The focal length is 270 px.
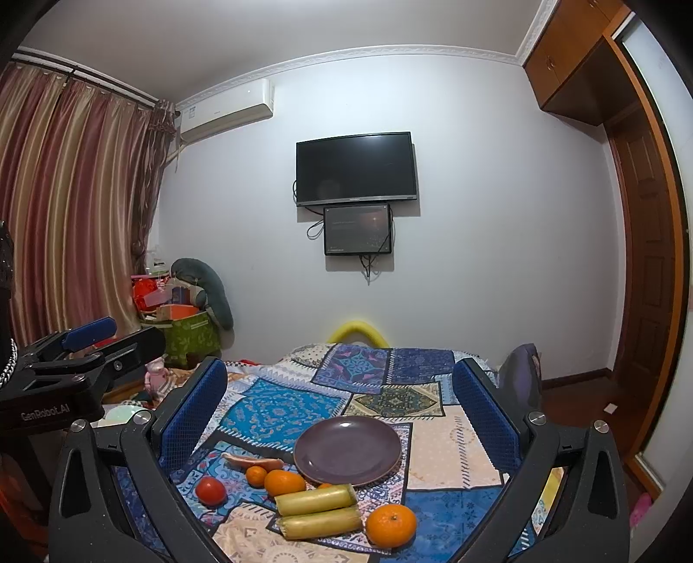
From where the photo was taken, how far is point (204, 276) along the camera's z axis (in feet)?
5.521

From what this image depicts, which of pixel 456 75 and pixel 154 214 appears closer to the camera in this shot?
pixel 456 75

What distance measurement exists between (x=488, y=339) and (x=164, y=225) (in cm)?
264.0

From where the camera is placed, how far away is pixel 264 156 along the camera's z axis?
1.687 meters

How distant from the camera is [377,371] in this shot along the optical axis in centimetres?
80.9

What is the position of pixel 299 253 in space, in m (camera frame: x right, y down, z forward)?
(-0.247, -0.212, 1.695)

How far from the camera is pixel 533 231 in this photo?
135.0 cm

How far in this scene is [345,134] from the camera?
5.096 feet

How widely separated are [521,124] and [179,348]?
2720 mm

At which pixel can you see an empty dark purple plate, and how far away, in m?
[347, 449], 0.440 m

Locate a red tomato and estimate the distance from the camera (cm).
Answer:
(211, 490), 28.0 cm

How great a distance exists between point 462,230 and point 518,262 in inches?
16.94

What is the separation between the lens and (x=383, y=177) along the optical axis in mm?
1468

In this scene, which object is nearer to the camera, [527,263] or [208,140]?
[527,263]

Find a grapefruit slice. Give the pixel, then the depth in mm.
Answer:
[252,461], 363 mm

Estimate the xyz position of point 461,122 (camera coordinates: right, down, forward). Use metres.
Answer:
(0.810, -1.076, 1.375)

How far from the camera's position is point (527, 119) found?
1.248 meters

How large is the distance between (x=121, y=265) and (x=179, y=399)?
2.017 m

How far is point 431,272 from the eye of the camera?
60.26 inches
